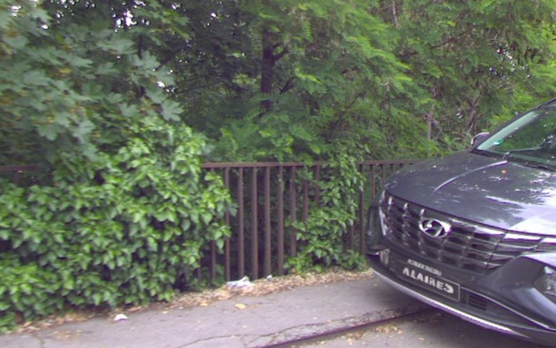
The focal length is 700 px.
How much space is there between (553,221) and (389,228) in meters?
1.15

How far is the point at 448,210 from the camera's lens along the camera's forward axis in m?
4.65

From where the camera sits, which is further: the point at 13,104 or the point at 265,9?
the point at 265,9

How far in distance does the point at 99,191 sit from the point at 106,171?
1.05 ft

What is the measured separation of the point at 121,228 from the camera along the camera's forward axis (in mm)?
4448

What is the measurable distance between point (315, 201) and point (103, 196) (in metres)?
2.32

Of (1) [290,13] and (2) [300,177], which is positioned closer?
(1) [290,13]

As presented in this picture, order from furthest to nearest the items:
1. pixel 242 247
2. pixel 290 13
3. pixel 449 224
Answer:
pixel 242 247 > pixel 290 13 > pixel 449 224

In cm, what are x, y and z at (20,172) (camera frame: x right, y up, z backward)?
(-178, 1, -469)

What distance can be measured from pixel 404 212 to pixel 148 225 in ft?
5.77

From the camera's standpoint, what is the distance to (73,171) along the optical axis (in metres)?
4.42

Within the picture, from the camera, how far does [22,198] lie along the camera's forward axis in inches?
174

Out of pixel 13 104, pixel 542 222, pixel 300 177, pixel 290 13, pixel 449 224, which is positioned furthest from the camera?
pixel 300 177

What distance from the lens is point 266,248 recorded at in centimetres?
848

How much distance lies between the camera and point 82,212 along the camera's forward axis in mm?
4432

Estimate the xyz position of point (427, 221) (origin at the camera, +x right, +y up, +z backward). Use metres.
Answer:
(0.98, -0.30, -4.72)

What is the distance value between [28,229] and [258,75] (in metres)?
3.76

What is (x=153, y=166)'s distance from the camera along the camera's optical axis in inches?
196

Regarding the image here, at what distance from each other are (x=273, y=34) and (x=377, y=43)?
3.61 ft

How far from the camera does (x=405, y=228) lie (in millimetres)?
4869

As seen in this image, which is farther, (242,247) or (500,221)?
(242,247)

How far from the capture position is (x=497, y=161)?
516 cm

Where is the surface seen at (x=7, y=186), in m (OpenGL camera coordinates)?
(-1.81, -0.08, -4.53)
